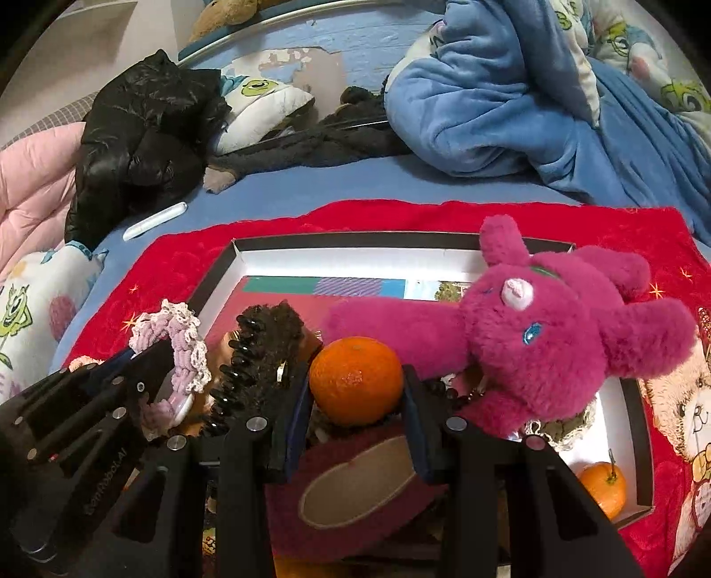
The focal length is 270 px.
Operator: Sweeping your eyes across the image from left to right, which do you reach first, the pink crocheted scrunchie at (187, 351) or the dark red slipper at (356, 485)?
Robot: the pink crocheted scrunchie
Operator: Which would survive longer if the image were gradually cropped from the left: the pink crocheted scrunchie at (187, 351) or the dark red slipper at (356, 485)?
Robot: the dark red slipper
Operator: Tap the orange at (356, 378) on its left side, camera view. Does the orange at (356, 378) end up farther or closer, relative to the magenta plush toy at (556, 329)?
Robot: closer
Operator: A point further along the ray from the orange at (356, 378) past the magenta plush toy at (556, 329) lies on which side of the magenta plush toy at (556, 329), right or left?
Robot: right
